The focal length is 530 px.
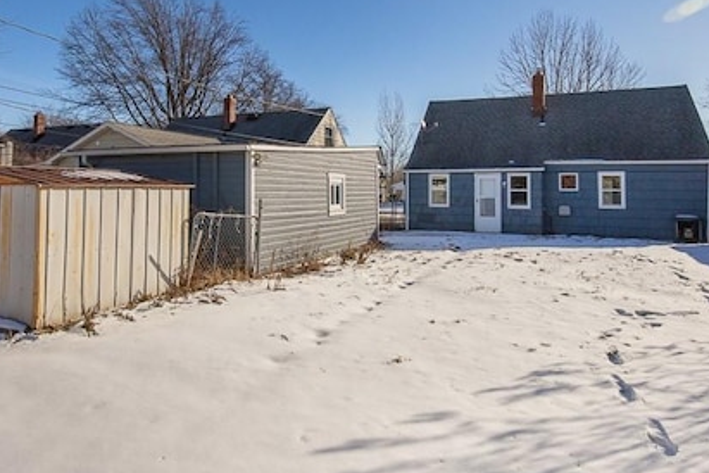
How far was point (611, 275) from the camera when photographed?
10706 mm

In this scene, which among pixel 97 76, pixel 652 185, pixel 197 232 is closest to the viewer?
pixel 197 232

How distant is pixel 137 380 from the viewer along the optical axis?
15.1 ft

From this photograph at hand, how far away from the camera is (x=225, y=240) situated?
10.6 metres

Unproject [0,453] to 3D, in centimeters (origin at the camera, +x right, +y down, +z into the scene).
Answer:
(-220, 133, 339)

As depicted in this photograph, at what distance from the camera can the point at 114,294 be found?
24.0 ft

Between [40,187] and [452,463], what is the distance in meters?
5.43

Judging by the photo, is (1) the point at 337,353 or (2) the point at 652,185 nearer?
(1) the point at 337,353

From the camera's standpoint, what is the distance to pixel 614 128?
18602 millimetres

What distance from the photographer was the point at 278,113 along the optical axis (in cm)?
2800

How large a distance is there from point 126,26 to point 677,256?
3255cm

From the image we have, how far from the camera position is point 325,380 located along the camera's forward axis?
4791 mm

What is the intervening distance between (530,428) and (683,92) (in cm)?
1915

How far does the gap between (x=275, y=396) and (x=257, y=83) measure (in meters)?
36.1

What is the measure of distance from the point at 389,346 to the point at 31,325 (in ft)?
13.6

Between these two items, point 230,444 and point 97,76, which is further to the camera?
point 97,76

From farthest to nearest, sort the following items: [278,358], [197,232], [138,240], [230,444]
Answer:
1. [197,232]
2. [138,240]
3. [278,358]
4. [230,444]

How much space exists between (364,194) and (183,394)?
1166cm

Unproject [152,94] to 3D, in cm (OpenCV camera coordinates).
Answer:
(-1308, -924, 3320)

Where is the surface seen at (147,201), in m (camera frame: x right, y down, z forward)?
(-3.12, -0.55, 7.88)

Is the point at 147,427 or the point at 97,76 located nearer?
the point at 147,427

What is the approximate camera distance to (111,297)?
7.25 meters

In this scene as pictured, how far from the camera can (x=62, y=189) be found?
6.36 m
